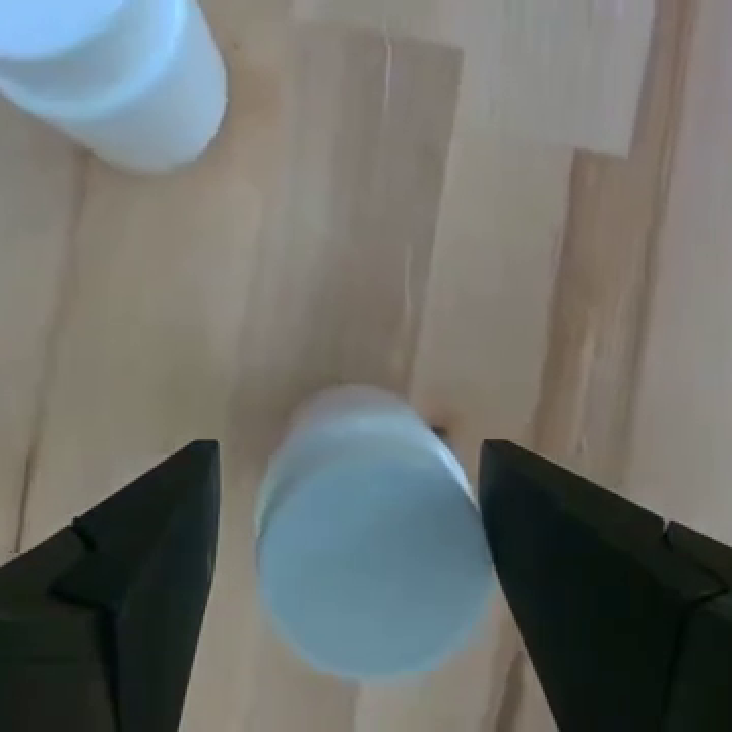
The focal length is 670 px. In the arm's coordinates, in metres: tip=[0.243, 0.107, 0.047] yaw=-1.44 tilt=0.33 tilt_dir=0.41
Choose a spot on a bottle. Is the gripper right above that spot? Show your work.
Bottle: at (371, 537)
Spot straight below the gripper: (363, 474)
Gap right in the picture ≈ 0.001 m
Gap up in the picture ≈ -0.007 m
Picture right, in the arm's axes = (cos(yaw), sin(yaw)) = (cos(-1.44), sin(-1.44)) = (0.130, -0.991)
Picture up, in the arm's axes = (-sin(yaw), cos(yaw)) = (0.991, 0.130)
Move = gap right · picture right + gap up · picture up = 0.001 · (0.130, -0.991) + (-0.007) · (0.991, 0.130) = (-0.007, -0.002) m
New position = tip + move = (0.243, 0.107) + (-0.007, -0.002) = (0.236, 0.105) m
Length of the move = √((-0.007)² + (-0.002)²) = 0.007 m
Lined up (within 0.02 m)? 0.007 < 0.02, so yes
